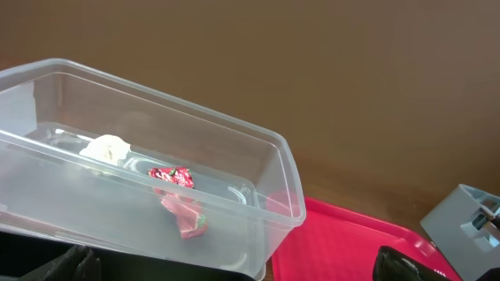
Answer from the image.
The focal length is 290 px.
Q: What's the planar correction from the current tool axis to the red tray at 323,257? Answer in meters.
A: It's 0.113 m right and 0.206 m down in the gripper's frame.
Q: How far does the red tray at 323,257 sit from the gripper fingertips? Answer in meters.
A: Distance is 0.314 m.
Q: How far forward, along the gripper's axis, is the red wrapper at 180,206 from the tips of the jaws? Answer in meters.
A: The red wrapper at 180,206 is 0.127 m ahead.
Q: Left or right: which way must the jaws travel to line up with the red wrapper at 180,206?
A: I'd say left.
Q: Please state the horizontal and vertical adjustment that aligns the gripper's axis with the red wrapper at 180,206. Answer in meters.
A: Shift 0.047 m left and 0.068 m down.
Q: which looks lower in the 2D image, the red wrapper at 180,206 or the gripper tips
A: In the 2D image, the gripper tips appear lower than the red wrapper at 180,206.
